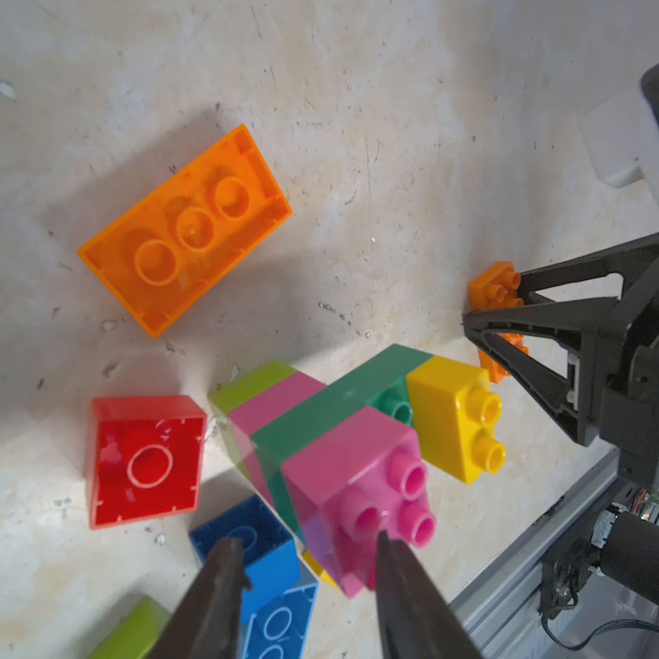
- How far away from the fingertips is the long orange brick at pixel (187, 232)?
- Measured at the fingertips, my distance to the long orange brick at pixel (187, 232) is 91 millimetres.
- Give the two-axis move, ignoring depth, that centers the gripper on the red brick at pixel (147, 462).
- Depth aside, aligning with the red brick at pixel (147, 462) needs a move of 46 millimetres left and 1 millimetre up.
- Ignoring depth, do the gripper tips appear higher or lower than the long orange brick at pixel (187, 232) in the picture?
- The gripper tips are lower in the picture.
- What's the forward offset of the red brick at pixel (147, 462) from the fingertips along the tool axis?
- Projected onto the approach axis, the distance from the fingertips to the red brick at pixel (147, 462) comes to 27 millimetres.
